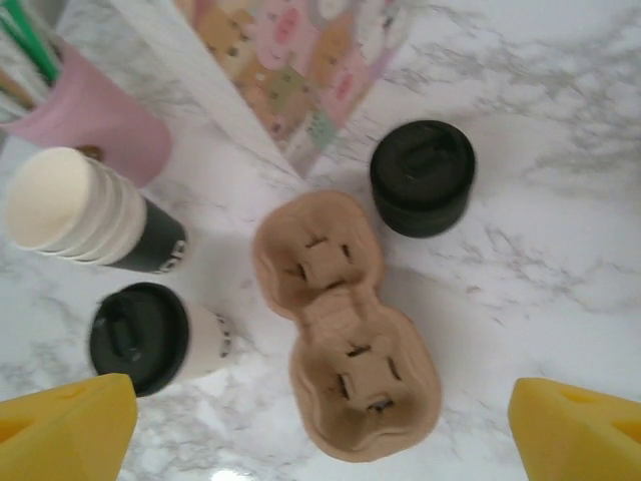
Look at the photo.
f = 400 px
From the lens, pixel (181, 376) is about 31.2 centimeters away.
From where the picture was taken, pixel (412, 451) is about 33.2 centimeters away.
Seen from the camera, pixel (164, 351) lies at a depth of 29.0 centimeters.
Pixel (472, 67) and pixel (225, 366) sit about 40.2 centimeters from each other.
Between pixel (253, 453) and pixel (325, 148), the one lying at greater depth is pixel (325, 148).
